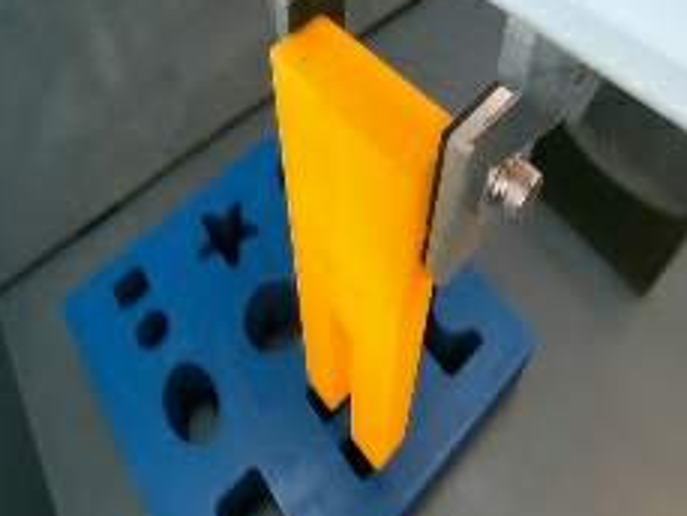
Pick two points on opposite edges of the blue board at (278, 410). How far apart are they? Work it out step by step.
Physical size ≈ 23.9 cm
Opposite edges: (107, 267), (404, 515)
Apparent size = √((404 − 107)² + (515 − 267)²) = 387 px
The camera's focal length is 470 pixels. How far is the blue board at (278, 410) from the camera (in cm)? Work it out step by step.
Distance = focal length × physical size / apparent size = 470 × 23.9 / 387 = 29.0 cm
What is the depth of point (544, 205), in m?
0.403
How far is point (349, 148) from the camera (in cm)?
11.9
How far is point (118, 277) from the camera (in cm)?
33.1
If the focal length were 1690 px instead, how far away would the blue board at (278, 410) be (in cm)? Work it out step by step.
Distance = focal length × physical size / apparent size = 1690 × 23.9 / 387 = 104.4 cm
